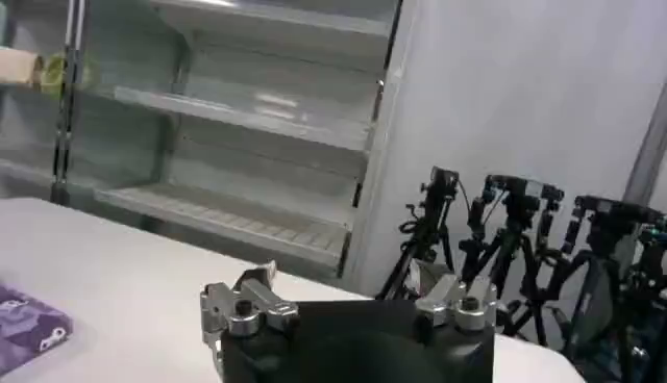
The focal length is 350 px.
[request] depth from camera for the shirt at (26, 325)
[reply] 0.35 m.
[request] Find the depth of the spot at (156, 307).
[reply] The spot at (156, 307) sits about 0.48 m away.
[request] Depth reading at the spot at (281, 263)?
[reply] The camera is 1.44 m from the spot at (281, 263).
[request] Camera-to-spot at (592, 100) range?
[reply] I'd estimate 1.41 m.
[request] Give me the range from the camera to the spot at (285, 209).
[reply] About 1.47 m.
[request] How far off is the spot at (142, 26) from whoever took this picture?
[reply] Looks like 1.25 m.
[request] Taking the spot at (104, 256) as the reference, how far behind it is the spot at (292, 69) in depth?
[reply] About 0.83 m.
